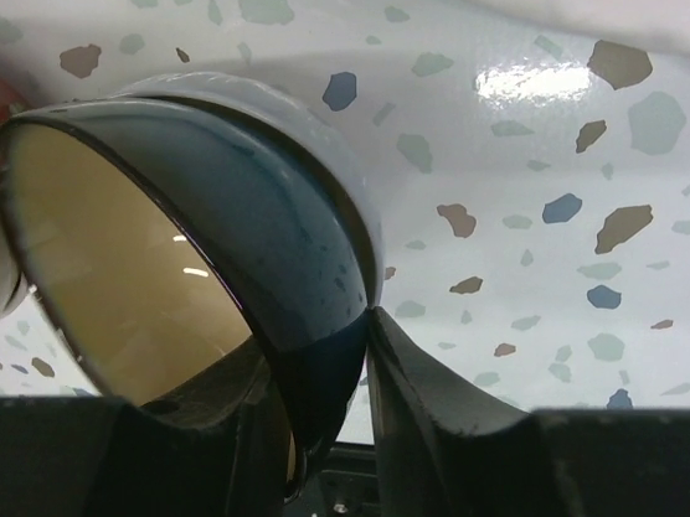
- Compared with the point at 577,62, is the point at 380,177 farther from the camera?
= Yes
- dist the dark blue round ceramic bowl seen at 178,273 to the point at 577,62? Use millimetres. Digits only.
= 162
- Estimate the distance from the camera to the dark blue round ceramic bowl seen at 178,273. Use millimetres. Digits only.
= 185
